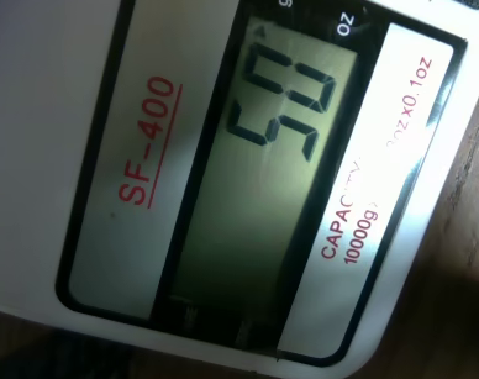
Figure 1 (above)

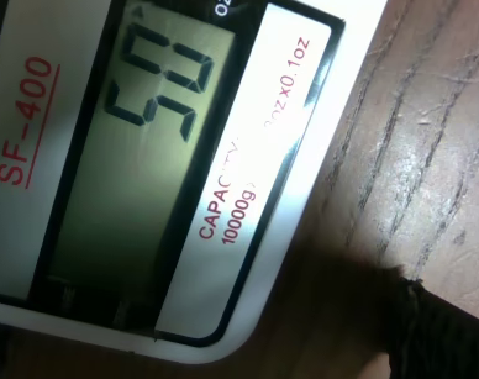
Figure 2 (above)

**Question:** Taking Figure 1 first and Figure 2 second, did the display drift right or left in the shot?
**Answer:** left

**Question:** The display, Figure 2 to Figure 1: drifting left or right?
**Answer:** right

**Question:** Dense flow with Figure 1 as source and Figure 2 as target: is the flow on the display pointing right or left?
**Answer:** left

